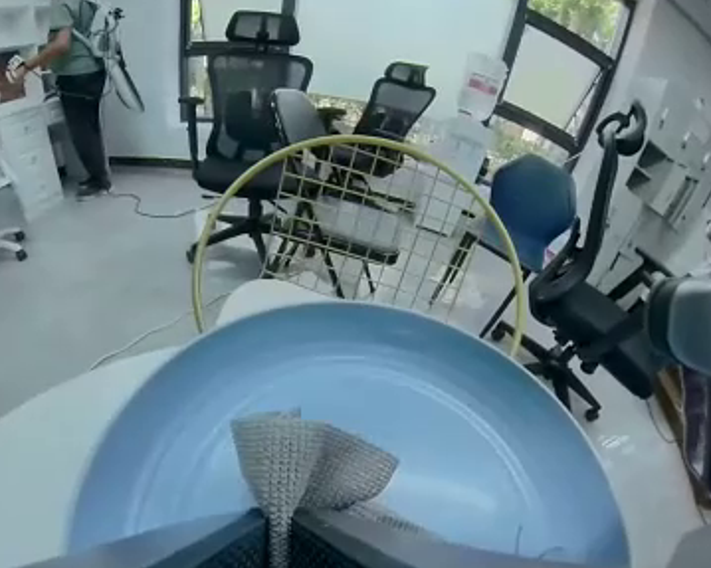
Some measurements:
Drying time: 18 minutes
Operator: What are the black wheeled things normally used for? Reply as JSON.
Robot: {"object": "office chair", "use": "sitting at a desk"}
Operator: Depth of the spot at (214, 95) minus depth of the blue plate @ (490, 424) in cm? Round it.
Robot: ~113 centimeters
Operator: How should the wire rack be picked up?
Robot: Grip it by its rim.
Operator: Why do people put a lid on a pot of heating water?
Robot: A lid keeps the heat in so the water boils faster.
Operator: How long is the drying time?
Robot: The drying time is 18 minutes.
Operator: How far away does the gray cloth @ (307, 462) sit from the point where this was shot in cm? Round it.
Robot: ~8 centimeters
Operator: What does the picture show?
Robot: A gripper holds a gray cloth over a blue plate on a white table, with a yellow-rimmed wire rack behind it and office chairs and a person in the room.
